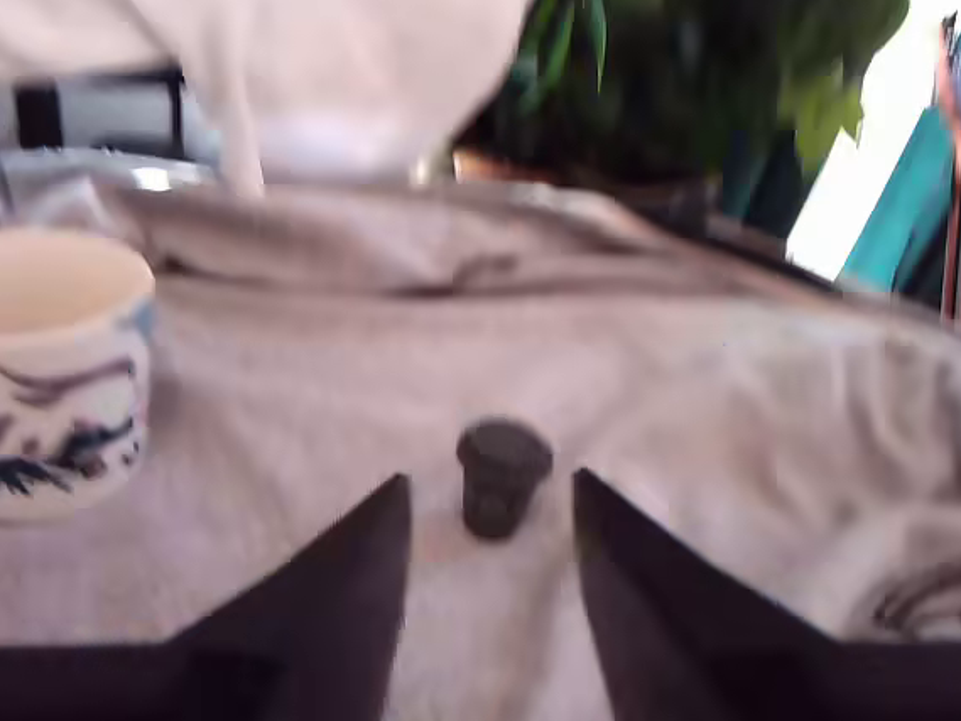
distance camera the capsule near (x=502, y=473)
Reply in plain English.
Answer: I'd estimate 0.270 metres.
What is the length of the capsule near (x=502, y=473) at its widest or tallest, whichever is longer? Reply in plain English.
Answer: 0.045 metres end to end.
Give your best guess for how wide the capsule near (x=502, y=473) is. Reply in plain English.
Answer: 0.030 metres or so.
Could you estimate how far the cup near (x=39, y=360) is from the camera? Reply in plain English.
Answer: Close to 0.231 metres.
